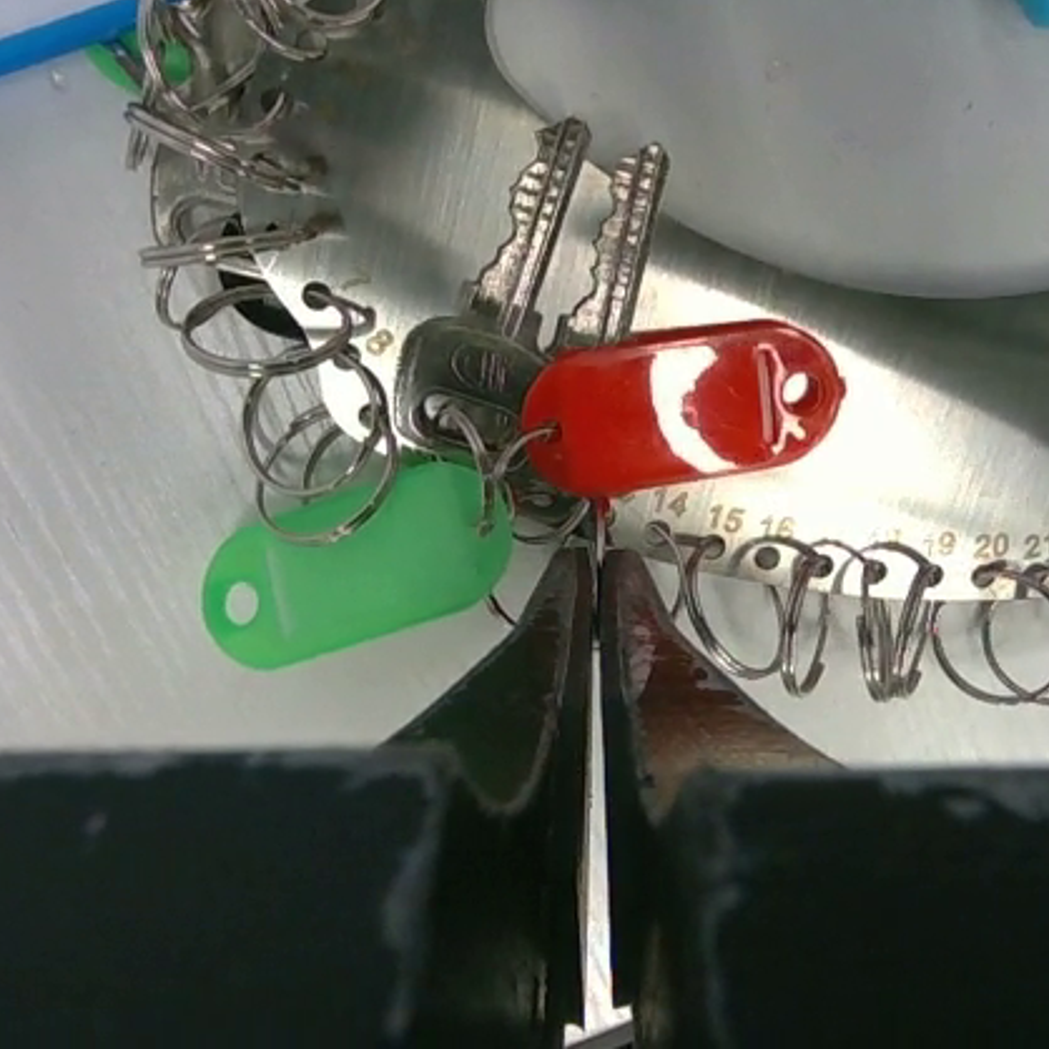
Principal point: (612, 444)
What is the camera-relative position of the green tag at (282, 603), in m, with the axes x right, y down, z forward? (-0.048, 0.023, 0.143)
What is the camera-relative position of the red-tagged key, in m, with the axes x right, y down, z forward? (0.006, -0.005, 0.142)
